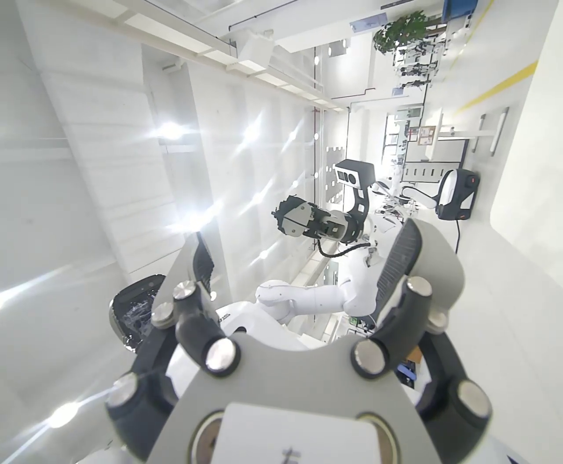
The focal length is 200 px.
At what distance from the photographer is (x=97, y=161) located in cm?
351.4

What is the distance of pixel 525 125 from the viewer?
0.46 meters

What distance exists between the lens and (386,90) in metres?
7.58

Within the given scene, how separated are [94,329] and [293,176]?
6463 mm

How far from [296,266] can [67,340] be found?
5904 mm

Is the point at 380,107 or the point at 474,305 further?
the point at 380,107

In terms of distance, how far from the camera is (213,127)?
496.7 centimetres

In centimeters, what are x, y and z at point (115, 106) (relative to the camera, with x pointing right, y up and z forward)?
(-343.1, 207.9, 368.2)

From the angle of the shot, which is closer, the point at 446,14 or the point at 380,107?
the point at 446,14

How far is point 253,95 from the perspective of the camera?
5919 millimetres

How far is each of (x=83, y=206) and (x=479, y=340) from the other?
599.7cm

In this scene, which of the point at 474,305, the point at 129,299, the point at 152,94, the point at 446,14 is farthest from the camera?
the point at 152,94

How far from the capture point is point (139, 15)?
346.6 centimetres

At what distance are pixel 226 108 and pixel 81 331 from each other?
5.55 metres

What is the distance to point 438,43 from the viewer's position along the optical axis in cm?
467.3

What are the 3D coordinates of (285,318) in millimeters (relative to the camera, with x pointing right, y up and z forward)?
(-45, -343, 656)

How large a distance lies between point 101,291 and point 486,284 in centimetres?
582.1

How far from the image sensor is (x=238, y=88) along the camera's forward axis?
551.4 cm

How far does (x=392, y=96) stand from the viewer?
7.57 metres

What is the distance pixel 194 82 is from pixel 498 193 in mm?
5858

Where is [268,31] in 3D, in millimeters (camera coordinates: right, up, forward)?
(-808, 4889, 5179)

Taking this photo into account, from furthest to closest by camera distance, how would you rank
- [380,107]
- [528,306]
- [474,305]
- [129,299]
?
1. [380,107]
2. [474,305]
3. [528,306]
4. [129,299]

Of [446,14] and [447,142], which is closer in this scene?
[447,142]
